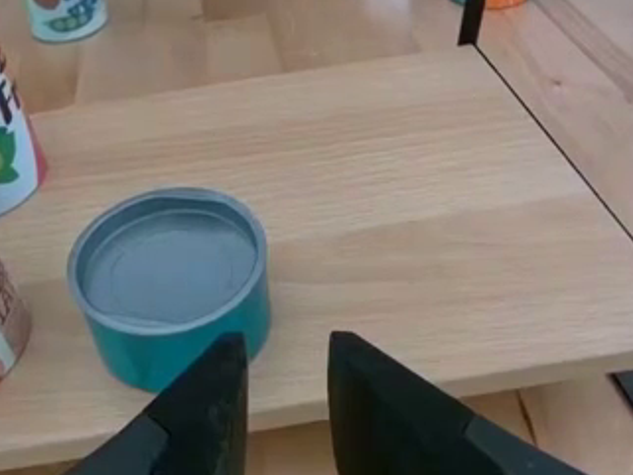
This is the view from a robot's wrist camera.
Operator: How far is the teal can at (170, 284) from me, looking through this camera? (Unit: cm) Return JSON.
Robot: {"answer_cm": 20.0}
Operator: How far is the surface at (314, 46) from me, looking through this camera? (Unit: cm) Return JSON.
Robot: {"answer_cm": 45.3}
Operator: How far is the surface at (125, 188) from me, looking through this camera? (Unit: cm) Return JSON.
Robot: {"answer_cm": 27.7}
